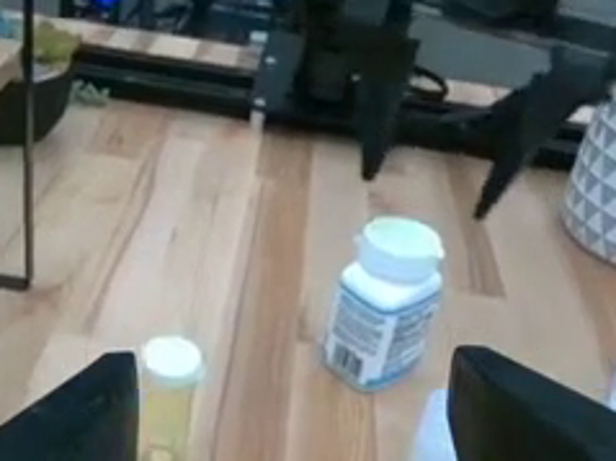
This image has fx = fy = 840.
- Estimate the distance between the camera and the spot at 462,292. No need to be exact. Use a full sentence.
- The distance from the camera to the spot at 462,292 is 554 mm.
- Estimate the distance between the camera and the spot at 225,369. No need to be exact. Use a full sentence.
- The distance from the camera to the spot at 225,369 is 442 mm.
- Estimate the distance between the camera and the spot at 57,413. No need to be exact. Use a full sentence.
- The distance from the camera to the spot at 57,413 is 82 mm.
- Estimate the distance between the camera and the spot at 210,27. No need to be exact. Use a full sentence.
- The distance from the camera to the spot at 210,27 is 3117 mm.
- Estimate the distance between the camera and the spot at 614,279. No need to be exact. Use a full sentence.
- The distance from the camera to the spot at 614,279 is 603 mm.
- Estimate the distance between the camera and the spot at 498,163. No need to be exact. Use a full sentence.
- The distance from the camera to the spot at 498,163 is 383 mm.
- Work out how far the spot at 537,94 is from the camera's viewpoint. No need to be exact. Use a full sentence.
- The range from the camera to the spot at 537,94 is 363 mm.
